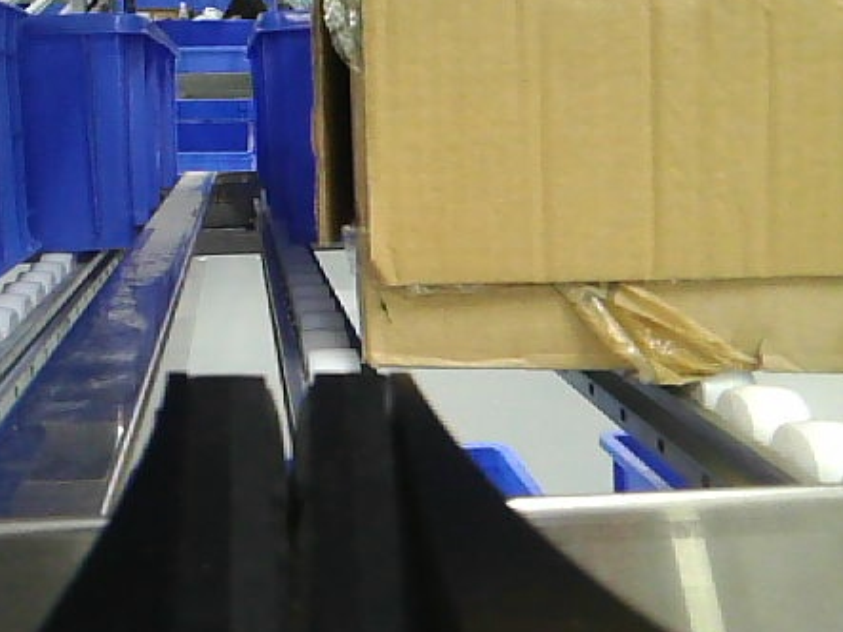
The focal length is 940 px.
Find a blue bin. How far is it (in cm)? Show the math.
Position in the image: (282, 73)
Endpoints: (278, 11), (290, 236)
Size in pixels = √((290 − 278)² + (236 − 11)²) = 225 px
True size ≈ 16.8 cm
Distance = focal length × true size / size in pixels = 940 × 16.8 / 225 = 70.2 cm
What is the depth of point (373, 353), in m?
0.378
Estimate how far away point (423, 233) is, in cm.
35.8
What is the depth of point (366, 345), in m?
0.382
